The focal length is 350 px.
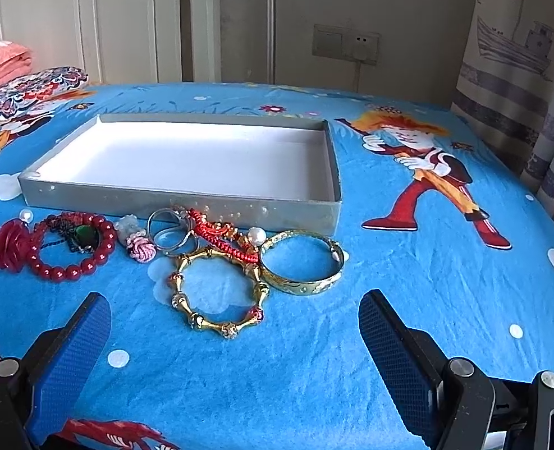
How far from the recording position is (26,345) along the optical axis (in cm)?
16.4

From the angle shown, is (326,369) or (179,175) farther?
(179,175)

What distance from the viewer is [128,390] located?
157 mm

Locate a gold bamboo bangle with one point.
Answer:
[219,324]

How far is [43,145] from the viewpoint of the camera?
15.25 inches

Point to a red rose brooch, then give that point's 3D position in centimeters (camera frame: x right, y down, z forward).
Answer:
(9,245), at (-19.0, 1.8, 19.4)

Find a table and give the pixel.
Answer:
(476,312)

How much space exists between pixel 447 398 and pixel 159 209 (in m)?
0.24

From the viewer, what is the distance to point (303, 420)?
154 millimetres

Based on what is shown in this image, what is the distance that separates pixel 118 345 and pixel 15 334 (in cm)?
7.5

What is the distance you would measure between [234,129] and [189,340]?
27.2 centimetres

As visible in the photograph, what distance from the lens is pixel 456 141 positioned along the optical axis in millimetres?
469

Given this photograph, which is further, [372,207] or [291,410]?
[372,207]

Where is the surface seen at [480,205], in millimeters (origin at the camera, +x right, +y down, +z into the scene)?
(219, -18, 324)

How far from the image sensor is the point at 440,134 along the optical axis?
0.48 meters

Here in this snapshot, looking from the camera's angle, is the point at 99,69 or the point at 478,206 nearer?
the point at 478,206

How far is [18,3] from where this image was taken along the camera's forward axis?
34.45 inches

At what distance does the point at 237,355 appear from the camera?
0.18 metres

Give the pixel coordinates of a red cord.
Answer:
(219, 237)

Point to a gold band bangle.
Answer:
(303, 284)

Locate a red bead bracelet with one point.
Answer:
(71, 270)

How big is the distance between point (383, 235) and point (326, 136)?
149 mm

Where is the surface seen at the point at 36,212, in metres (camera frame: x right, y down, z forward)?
(-0.226, -0.009, 0.270)
